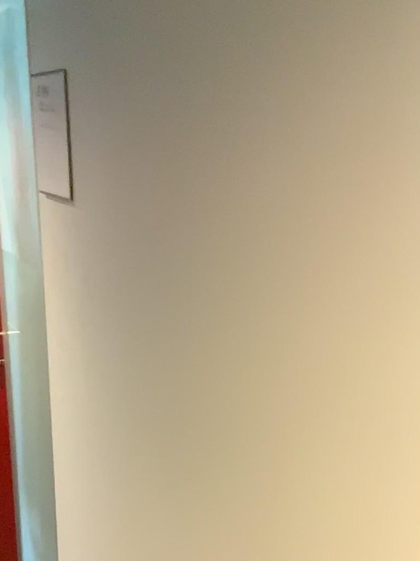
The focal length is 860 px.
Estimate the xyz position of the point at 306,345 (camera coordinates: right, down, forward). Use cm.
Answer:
(9, 6, 77)

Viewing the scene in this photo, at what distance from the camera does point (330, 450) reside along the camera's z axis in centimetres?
74

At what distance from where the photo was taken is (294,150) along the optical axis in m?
0.77

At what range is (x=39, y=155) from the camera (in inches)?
67.7

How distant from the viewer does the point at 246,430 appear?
904 mm

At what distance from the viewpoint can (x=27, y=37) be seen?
174cm

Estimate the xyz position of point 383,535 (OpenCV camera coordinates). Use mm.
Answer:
(140, 205, 677)

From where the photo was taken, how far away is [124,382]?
4.31 ft

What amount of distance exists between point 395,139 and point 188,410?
20.7 inches

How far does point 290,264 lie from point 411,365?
0.20 m

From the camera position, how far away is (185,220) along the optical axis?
1.02 meters

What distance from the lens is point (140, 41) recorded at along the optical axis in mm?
1113

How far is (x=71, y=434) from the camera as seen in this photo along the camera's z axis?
164 centimetres

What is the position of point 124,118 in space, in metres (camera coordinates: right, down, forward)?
(-0.12, -0.22, 1.20)
